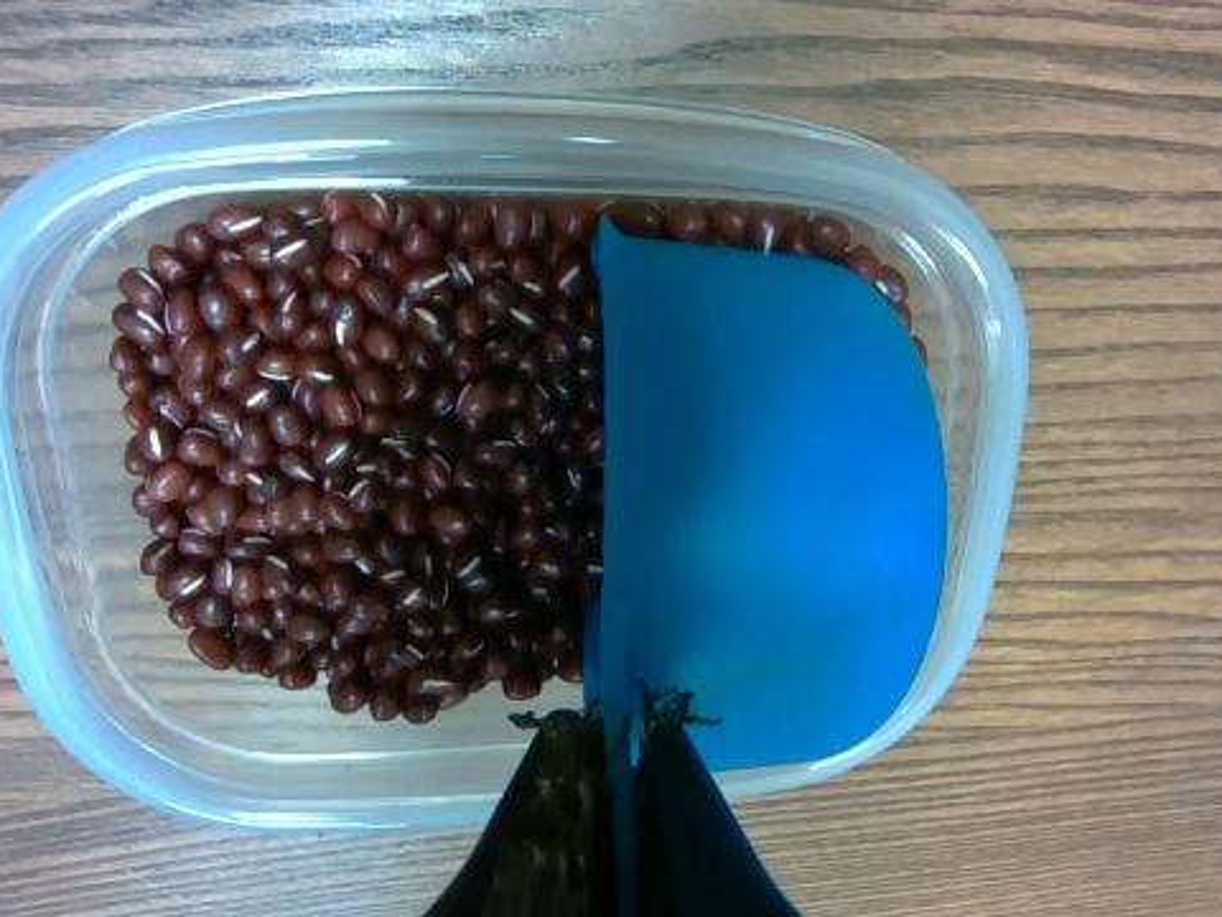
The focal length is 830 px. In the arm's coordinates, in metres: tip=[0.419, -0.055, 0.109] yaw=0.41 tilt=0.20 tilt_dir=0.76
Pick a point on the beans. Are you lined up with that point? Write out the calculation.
Beans: at (342, 459)
Where the gripper would land: (579, 539)
Offset right in the picture ~ -0.038 m
Offset up in the picture ~ 0.019 m
Picture right, in the arm's axes = (cos(yaw), sin(yaw)) = (cos(0.41), sin(0.41)) = (0.917, 0.399)
Picture up, in the arm's axes = (-sin(yaw), cos(yaw)) = (-0.399, 0.917)
Move = offset right * picture right + offset up * picture up = -0.038 * (0.917, 0.399) + 0.019 * (-0.399, 0.917) = (-0.042, 0.002) m
New position = tip + move = (0.419, -0.055) + (-0.042, 0.002) = (0.377, -0.053) m
Length of the move = sqrt((-0.042)**2 + 0.002**2) = 0.042 m
Lined up (within 0.02 m)? 0.042 >= 0.02, so no
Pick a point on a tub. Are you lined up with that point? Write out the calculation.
Tub: at (21, 284)
Where the gripper would land: (579, 539)
Offset right in the picture ~ -0.072 m
Offset up in the picture ~ 0.050 m
Picture right, in the arm's axes = (cos(yaw), sin(yaw)) = (cos(0.41), sin(0.41)) = (0.917, 0.399)
Picture up, in the arm's axes = (-sin(yaw), cos(yaw)) = (-0.399, 0.917)
Move = offset right * picture right + offset up * picture up = -0.072 * (0.917, 0.399) + 0.050 * (-0.399, 0.917) = (-0.086, 0.017) m
New position = tip + move = (0.419, -0.055) + (-0.086, 0.017) = (0.333, -0.038) m
Length of the move = sqrt((-0.086)**2 + 0.017**2) = 0.088 m
Lined up (within 0.02 m)? 0.088 >= 0.02, so no
